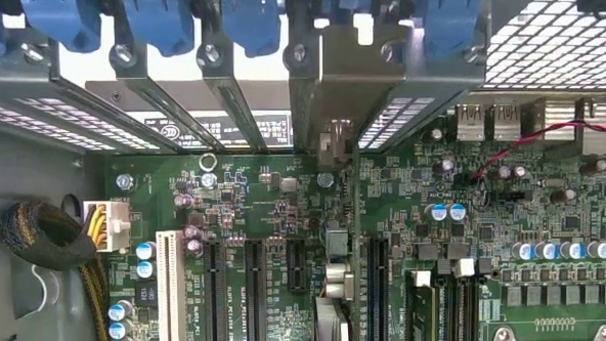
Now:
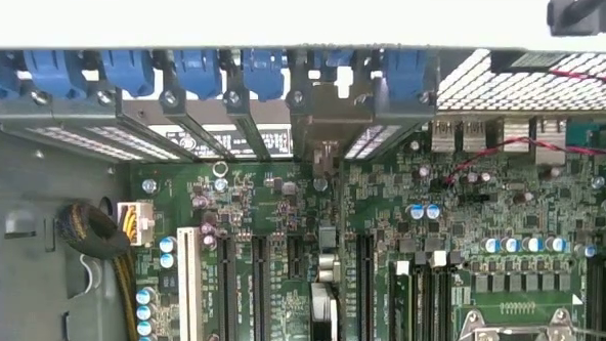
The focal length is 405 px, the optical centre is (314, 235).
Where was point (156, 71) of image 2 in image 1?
[103, 17]
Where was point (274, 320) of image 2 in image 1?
[272, 338]
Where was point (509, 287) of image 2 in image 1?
[546, 300]
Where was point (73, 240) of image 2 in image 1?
[18, 246]
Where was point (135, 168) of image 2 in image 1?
[108, 161]
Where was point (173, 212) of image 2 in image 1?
[153, 212]
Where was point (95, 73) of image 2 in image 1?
[20, 19]
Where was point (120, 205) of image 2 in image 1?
[86, 204]
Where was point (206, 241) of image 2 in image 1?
[190, 246]
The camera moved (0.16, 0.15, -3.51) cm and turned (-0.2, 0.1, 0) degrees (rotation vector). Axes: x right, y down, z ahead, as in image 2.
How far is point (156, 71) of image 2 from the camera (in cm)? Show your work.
In image 1: (103, 17)
Lens distortion: small
Corrected for the turn = (103, 17) rotated by (0.2, -0.1, 0) degrees = (102, 15)
Shift in y = 15 - 71 = -56 px
Pixels from centre = 15 - 235 = -220 px
Depth = (focal length * move down - pixels from centre * move ahead) / shift = (405 * 0.15 - (-220) * (-3.51)) / (-56) = (60.75 - 772.2) / (-56) = -711.45 / (-56) = 12.7 cm
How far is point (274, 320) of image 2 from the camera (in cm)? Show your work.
In image 1: (272, 338)
Lens distortion: small
Corrected for the turn = (272, 338) rotated by (0.2, -0.1, 0) degrees = (271, 337)
Shift in y = 337 - 320 = 17 px
Pixels from centre = 337 - 235 = 102 px
Depth = (focal length * move down - pixels from centre * move ahead) / shift = (405 * 0.15 - 102 * (-3.51)) / 17 = (60.75 - (-358.02)) / 17 = 418.77 / 17 = 24.6 cm
